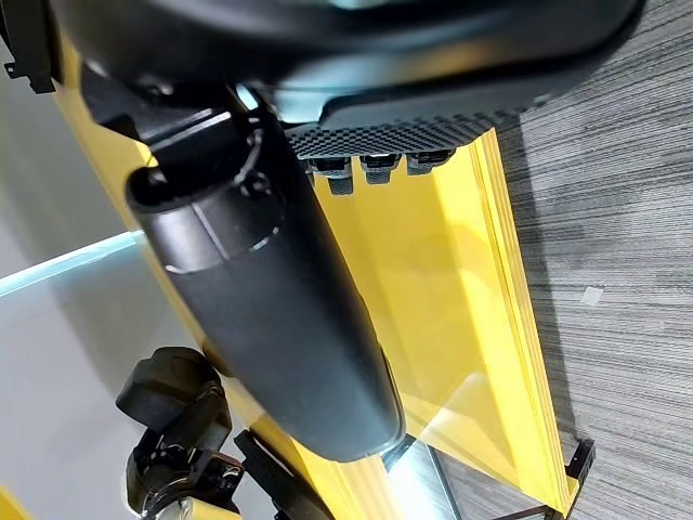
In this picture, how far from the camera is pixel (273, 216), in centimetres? 6.3
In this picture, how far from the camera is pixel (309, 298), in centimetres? 7.3
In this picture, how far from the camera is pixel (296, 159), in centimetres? 6.7
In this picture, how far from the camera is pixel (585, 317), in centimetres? 67.8
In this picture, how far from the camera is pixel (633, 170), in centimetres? 51.6
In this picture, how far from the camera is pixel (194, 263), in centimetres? 6.3
